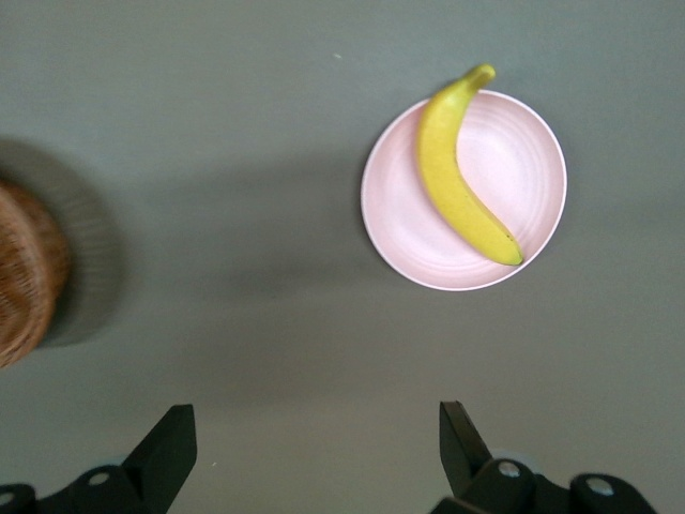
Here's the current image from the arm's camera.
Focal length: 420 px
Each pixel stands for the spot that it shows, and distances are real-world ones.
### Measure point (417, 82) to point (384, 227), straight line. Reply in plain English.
A string stretched from point (417, 82) to point (384, 227) would measure 14.4 cm.

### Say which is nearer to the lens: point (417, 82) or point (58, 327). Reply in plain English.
Comparing point (417, 82) and point (58, 327), the smaller distance from the camera belongs to point (417, 82).

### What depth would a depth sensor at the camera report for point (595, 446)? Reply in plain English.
Point (595, 446) appears at a camera distance of 51.1 cm.

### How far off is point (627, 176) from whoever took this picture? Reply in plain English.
In camera coordinates, point (627, 176) has a depth of 41.0 cm.

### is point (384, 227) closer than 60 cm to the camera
yes

